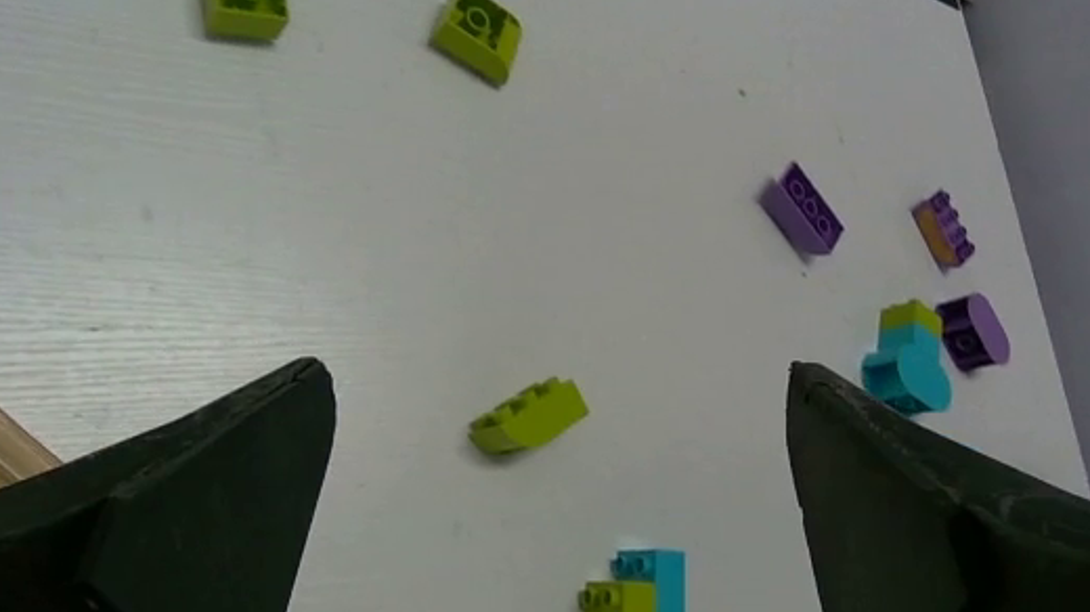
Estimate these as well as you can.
**Pushing the lime green brick near (246,5) away from the lime green lego near (478,32): right or left, camera view?**
left

**If this photo is mirrored horizontally, which side of the cyan lego near (659,566) will the lime green brick near (246,5) be on, left or right?**
right

**Suppose a tracker confused the two and placed the cyan lego near (659,566) at the lime green lego near (478,32)'s location. In the image, is its error toward the right or left?**
left

